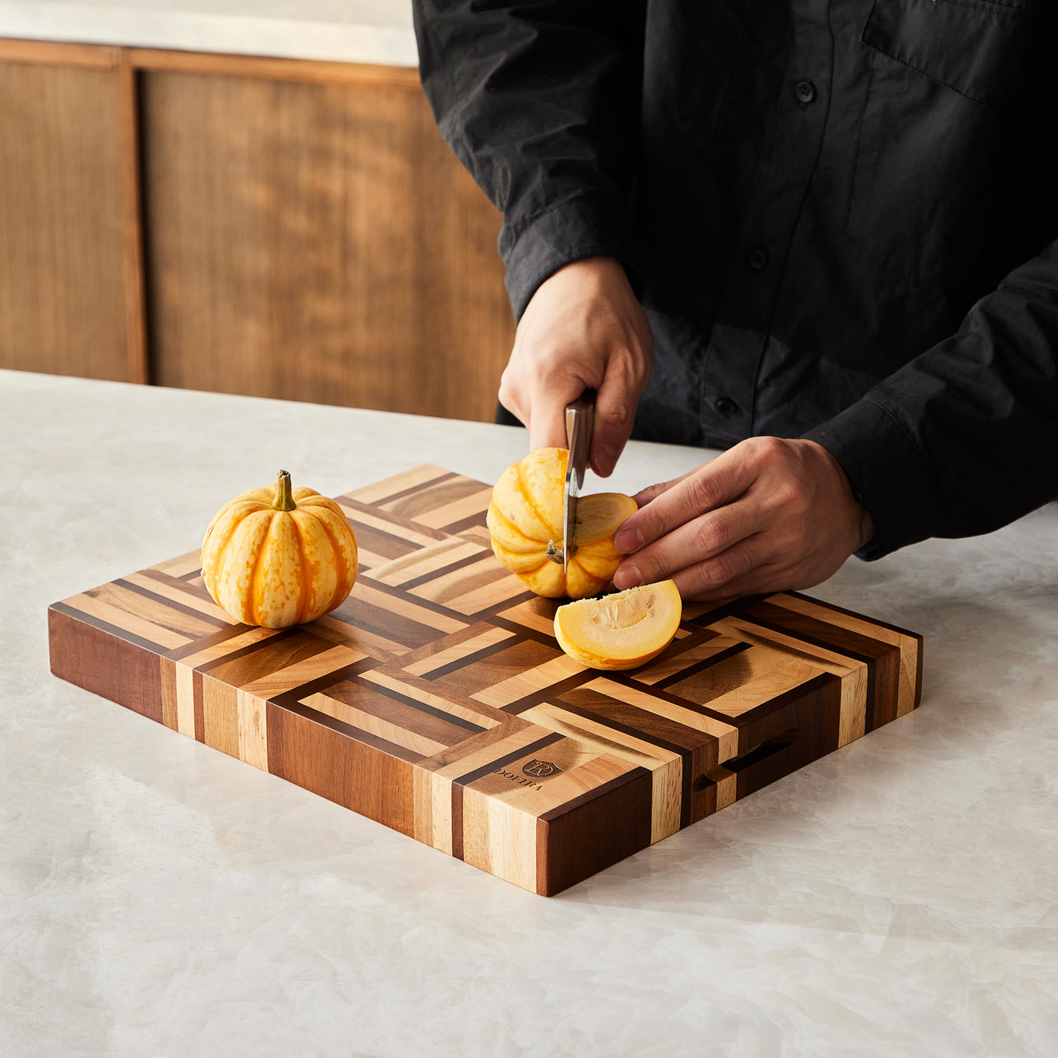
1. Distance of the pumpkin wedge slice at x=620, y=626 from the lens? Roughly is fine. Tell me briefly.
The pumpkin wedge slice at x=620, y=626 is at a depth of 1.18 metres.
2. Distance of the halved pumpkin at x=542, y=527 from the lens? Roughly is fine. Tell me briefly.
The halved pumpkin at x=542, y=527 is at a depth of 1.25 metres.
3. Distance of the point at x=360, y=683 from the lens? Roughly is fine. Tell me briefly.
The point at x=360, y=683 is at a depth of 1.16 metres.
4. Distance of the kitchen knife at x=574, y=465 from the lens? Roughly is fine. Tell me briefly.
The kitchen knife at x=574, y=465 is at a depth of 1.26 metres.
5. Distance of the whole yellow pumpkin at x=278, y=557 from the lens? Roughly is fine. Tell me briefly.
The whole yellow pumpkin at x=278, y=557 is at a depth of 1.19 metres.
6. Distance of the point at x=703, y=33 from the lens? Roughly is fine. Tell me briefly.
The point at x=703, y=33 is at a depth of 1.52 metres.
